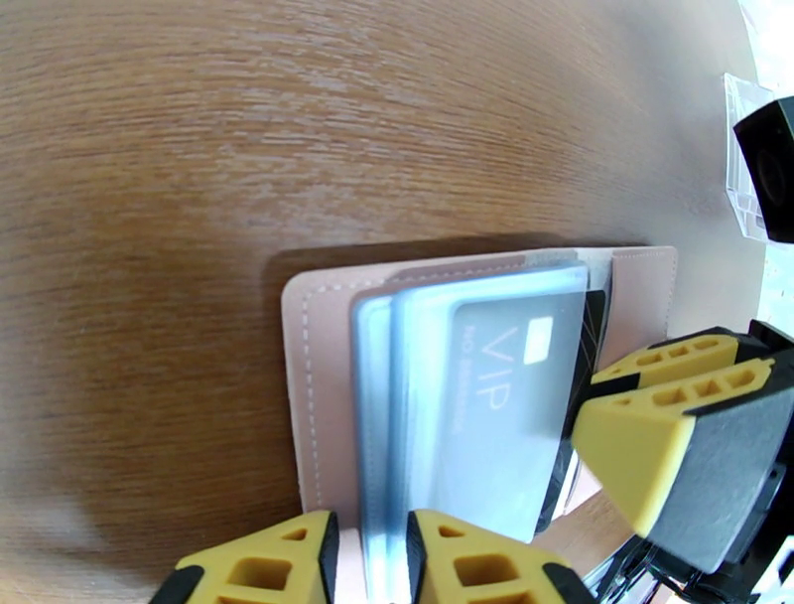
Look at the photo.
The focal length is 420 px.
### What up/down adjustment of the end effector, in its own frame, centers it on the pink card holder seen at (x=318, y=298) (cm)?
Up 5.3 cm.

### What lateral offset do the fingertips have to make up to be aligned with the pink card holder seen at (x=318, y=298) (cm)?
Left 1.3 cm.

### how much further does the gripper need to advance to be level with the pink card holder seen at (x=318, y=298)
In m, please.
0.008 m.

